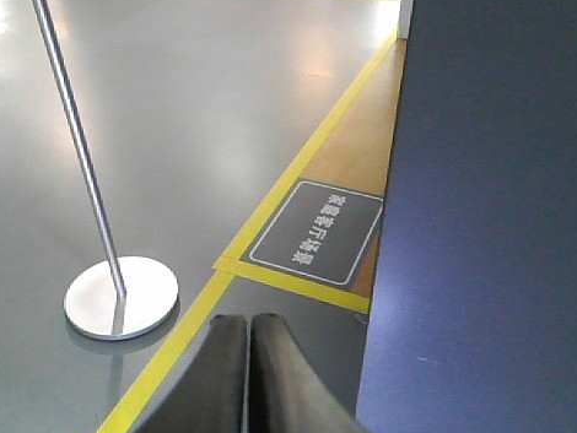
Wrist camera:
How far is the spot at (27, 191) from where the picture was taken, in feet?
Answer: About 6.4 feet.
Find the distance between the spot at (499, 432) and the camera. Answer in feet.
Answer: About 2.3 feet.
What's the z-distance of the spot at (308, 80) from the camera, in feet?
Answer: About 8.9 feet.
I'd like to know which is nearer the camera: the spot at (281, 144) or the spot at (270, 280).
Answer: The spot at (270, 280).
